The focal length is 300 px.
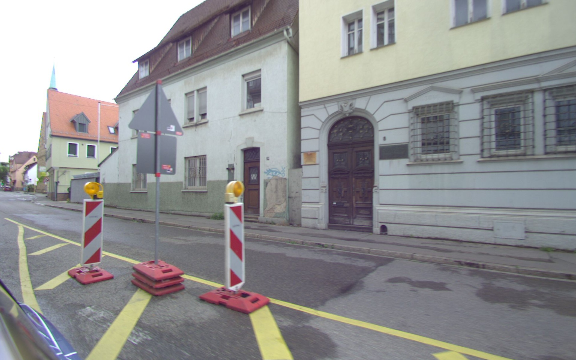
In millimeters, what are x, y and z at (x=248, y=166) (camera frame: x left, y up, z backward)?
(1454, 514, -12551)

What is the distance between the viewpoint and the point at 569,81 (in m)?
6.70

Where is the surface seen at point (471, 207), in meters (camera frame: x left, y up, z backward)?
(-4.83, -0.72, -7.72)

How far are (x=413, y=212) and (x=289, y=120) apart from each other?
5.46m

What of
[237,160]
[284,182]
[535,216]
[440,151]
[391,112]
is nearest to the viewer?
[535,216]

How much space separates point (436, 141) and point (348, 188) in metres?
2.98

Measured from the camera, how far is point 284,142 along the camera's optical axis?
11209 millimetres

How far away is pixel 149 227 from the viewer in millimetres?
10983

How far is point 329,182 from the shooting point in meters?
10.5

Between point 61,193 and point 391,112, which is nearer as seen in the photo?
point 391,112

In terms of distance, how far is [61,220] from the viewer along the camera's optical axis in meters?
13.3

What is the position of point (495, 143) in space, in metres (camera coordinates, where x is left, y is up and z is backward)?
(-5.40, 0.89, -7.64)

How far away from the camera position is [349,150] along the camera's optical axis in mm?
10112

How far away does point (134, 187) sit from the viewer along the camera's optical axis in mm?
18474

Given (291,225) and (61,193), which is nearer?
(291,225)

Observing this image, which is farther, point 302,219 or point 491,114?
point 302,219

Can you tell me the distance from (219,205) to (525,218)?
1060 centimetres

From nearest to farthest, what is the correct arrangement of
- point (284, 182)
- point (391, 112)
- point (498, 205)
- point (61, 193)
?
point (498, 205)
point (391, 112)
point (284, 182)
point (61, 193)

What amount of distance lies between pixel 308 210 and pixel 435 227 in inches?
159

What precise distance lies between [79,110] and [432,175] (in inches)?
1659

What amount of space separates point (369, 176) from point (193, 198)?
8.67 m

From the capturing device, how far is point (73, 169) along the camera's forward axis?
3371 centimetres

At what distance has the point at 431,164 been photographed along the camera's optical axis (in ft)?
27.2
